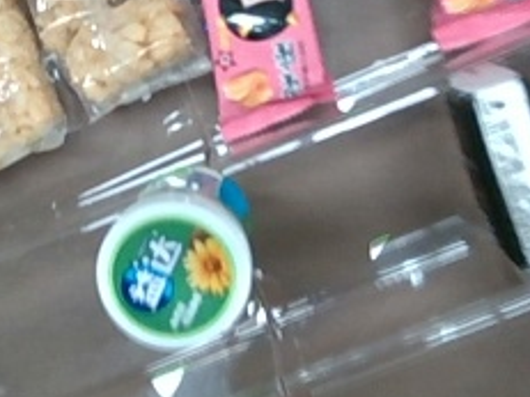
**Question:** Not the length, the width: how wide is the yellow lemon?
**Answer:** Yellow lemon not found.

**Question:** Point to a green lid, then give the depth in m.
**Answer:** column 175, row 274, 0.313 meters

